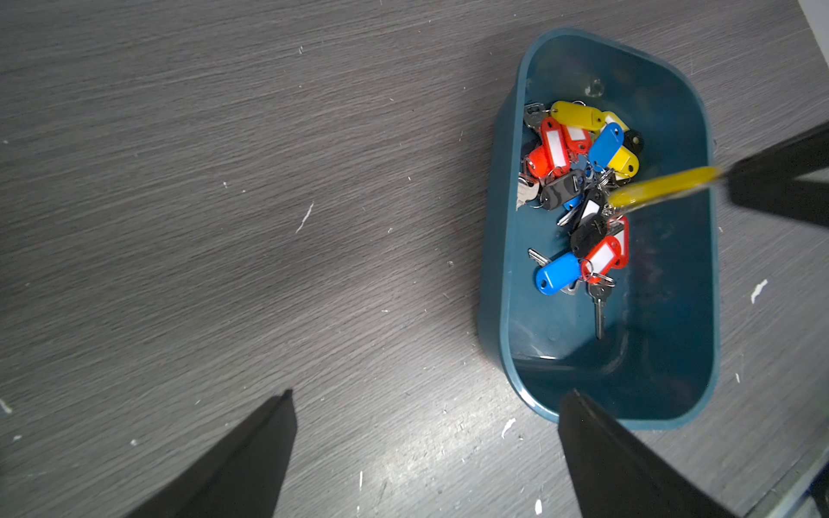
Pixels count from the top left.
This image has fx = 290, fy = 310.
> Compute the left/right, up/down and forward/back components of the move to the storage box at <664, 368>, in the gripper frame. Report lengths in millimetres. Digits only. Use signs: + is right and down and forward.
[+182, +84, +93]
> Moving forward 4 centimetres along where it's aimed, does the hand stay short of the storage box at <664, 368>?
Yes.
